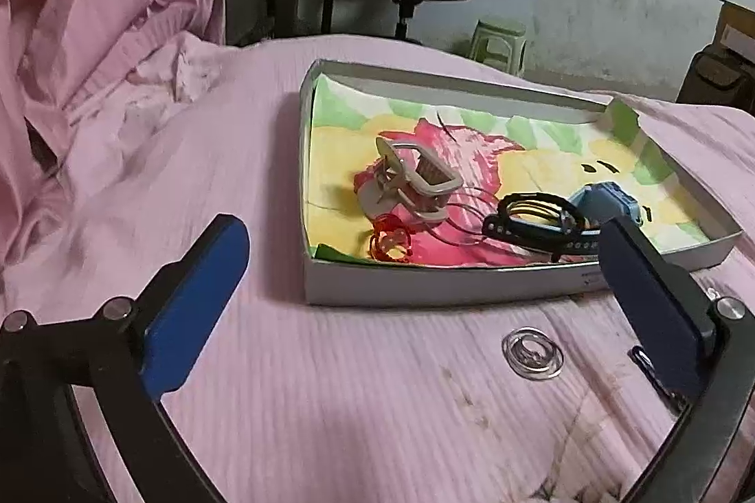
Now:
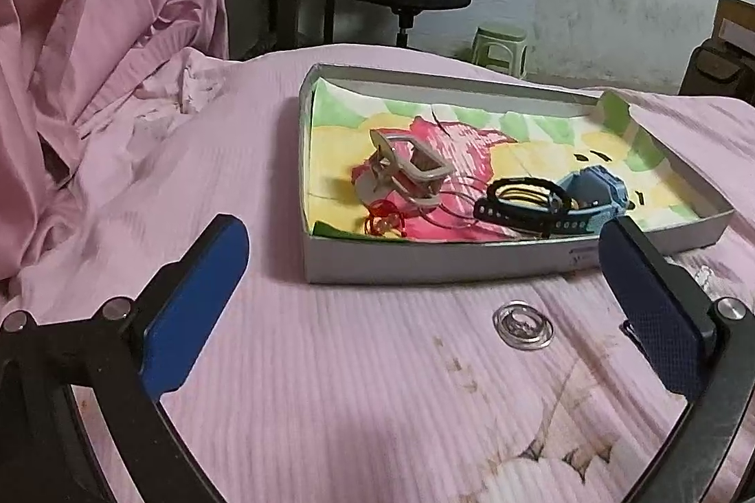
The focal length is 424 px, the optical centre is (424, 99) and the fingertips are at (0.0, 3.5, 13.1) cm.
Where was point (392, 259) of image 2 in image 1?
[399, 284]
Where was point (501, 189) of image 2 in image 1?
[512, 204]
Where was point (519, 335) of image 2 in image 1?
[529, 364]
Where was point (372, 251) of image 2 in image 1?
[378, 275]
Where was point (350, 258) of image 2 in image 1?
[354, 282]
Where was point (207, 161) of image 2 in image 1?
[202, 155]
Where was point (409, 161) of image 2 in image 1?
[416, 170]
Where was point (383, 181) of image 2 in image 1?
[389, 193]
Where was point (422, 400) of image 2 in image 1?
[432, 436]
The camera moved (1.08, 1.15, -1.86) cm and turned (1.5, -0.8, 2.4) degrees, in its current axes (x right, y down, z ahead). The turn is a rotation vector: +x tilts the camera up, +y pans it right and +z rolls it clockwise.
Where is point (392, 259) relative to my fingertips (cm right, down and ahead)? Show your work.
Match in image 1: (399, 284)
Lens distortion: too large to triangulate
Estimated depth ≈ 20.2 cm
Right of the camera ≈ -1.6 cm
Down from the camera ≈ 8.0 cm
From the fingertips = (right, down, depth) - fingertips = (-1.6, 8.0, 20.2) - (0.0, 3.5, 13.1) = (-1.6, 4.5, 7.1) cm
Between the fingers? no
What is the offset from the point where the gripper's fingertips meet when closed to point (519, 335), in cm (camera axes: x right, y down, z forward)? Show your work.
Match in image 1: (529, 364)
Lens distortion: too large to triangulate
Estimated depth ≈ 18.7 cm
Right of the camera ≈ 4.8 cm
Down from the camera ≈ 12.0 cm
From the fingertips = (right, down, depth) - fingertips = (4.8, 12.0, 18.7) - (0.0, 3.5, 13.1) = (4.8, 8.5, 5.6) cm
Between the fingers? no
